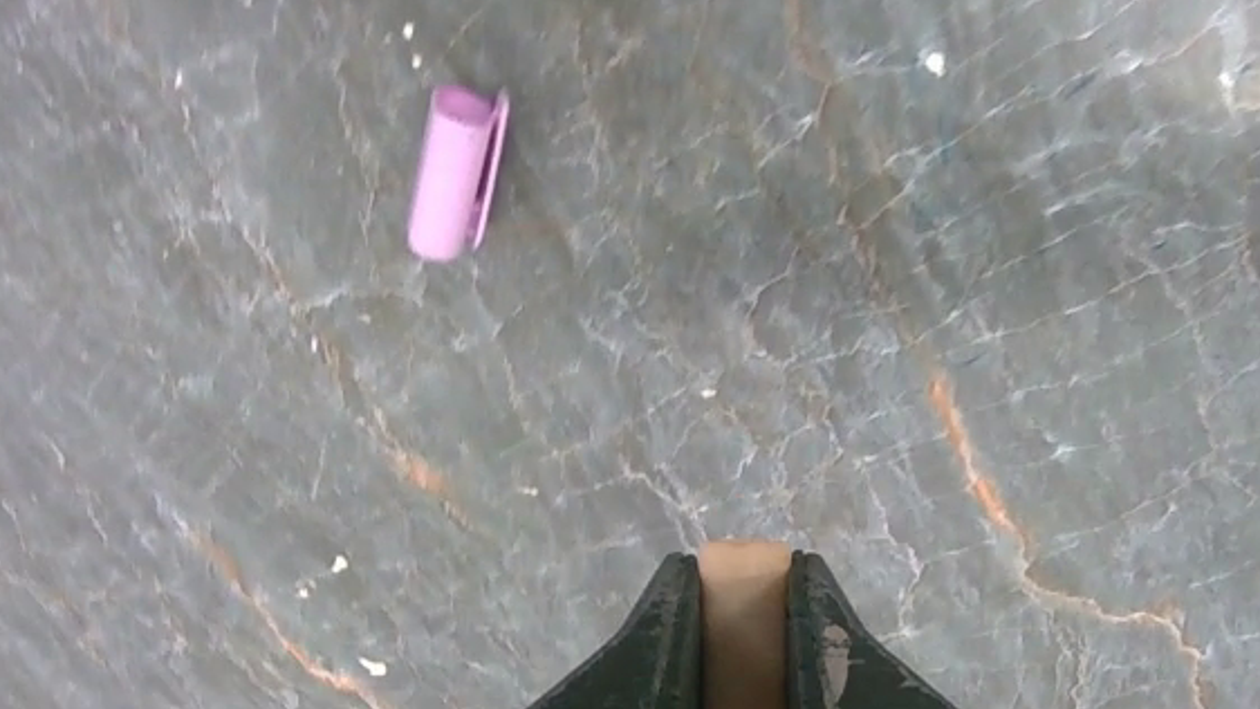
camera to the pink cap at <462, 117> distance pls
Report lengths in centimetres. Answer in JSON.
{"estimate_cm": 23.5}

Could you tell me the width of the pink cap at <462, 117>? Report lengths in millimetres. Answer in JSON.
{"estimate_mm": 18}

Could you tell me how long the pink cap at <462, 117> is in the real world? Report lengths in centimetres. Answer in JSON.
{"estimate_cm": 4.2}

